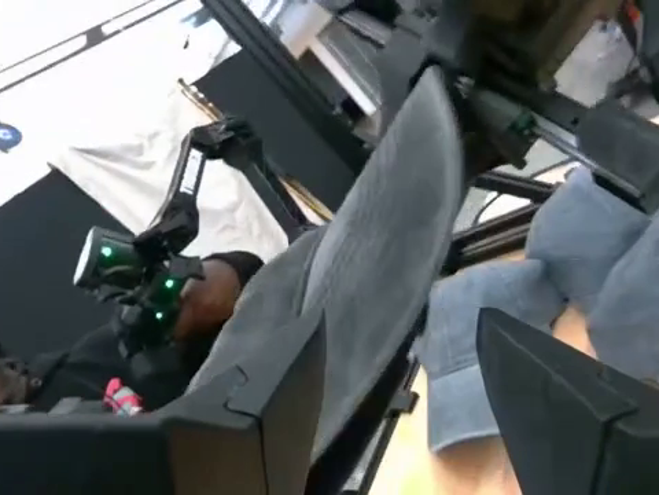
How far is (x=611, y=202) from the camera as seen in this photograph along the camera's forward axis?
37.8cm

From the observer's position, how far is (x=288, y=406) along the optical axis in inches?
2.80

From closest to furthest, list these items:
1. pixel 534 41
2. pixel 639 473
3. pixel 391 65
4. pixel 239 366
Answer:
pixel 639 473, pixel 239 366, pixel 534 41, pixel 391 65

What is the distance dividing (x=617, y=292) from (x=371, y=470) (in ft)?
1.065

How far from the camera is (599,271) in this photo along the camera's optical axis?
1.239ft

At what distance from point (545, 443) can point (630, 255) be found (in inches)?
12.80

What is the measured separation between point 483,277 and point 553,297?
2.89 inches

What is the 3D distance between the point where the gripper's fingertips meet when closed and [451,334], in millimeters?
361

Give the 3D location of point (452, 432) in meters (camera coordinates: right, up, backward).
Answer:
(0.111, -0.166, -0.387)

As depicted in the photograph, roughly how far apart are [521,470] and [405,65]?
6.40 inches

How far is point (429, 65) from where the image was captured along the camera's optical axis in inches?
7.26

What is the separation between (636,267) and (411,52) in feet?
0.830

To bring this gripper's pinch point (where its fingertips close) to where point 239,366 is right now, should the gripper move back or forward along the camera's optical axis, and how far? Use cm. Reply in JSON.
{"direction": "back", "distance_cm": 3.3}

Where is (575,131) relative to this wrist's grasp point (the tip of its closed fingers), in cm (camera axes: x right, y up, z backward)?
(6.9, 6.0, -4.0)

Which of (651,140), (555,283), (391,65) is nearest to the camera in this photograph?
(651,140)

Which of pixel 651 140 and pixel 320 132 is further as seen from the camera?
pixel 320 132

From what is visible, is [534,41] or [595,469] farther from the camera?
[534,41]

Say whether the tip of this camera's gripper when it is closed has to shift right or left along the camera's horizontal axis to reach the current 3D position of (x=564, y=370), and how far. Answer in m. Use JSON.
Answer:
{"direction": "right", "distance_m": 0.020}

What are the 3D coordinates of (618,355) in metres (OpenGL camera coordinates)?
(0.229, -0.085, -0.332)

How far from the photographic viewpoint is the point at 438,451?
440mm

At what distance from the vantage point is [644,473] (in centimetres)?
4.9

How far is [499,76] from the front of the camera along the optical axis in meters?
0.176

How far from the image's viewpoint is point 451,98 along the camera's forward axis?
0.185 m

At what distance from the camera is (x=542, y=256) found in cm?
43.4

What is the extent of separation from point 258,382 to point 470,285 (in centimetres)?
41.5

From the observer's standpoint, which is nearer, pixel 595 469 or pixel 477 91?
pixel 595 469

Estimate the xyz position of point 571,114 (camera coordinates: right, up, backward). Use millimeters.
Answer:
(88, 48, -153)
